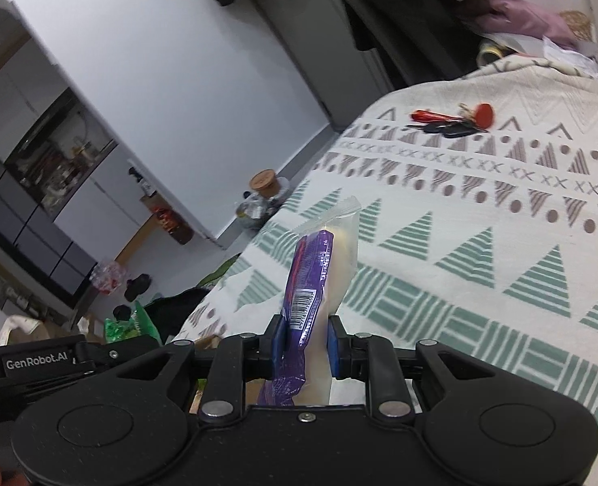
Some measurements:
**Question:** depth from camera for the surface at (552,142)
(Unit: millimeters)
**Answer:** Its depth is about 275 mm.

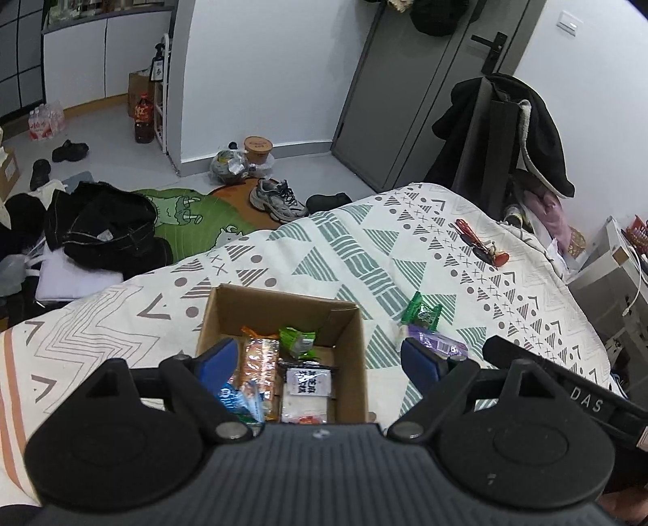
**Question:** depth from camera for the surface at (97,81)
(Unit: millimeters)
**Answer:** Its depth is about 1376 mm.

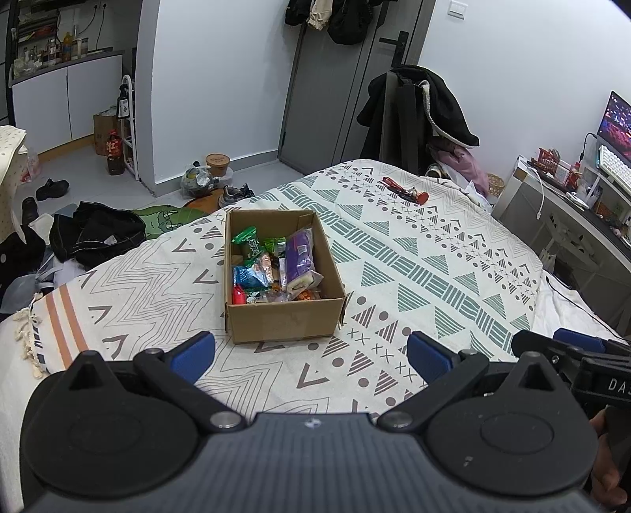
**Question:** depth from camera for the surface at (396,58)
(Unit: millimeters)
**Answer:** Its depth is about 1149 mm.

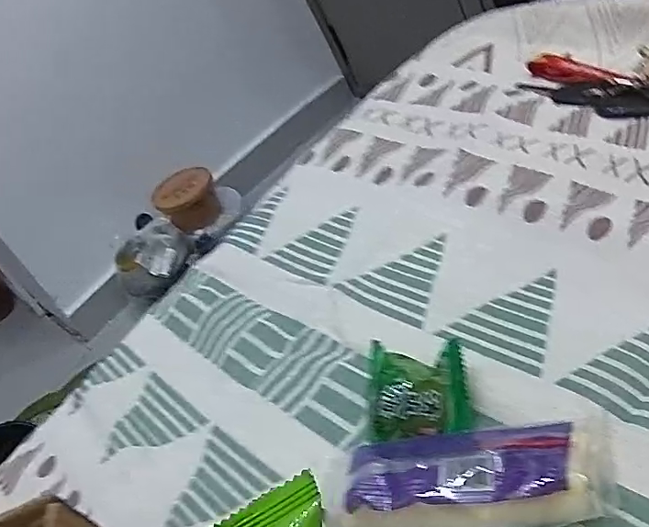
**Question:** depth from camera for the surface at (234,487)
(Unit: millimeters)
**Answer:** Its depth is about 348 mm.

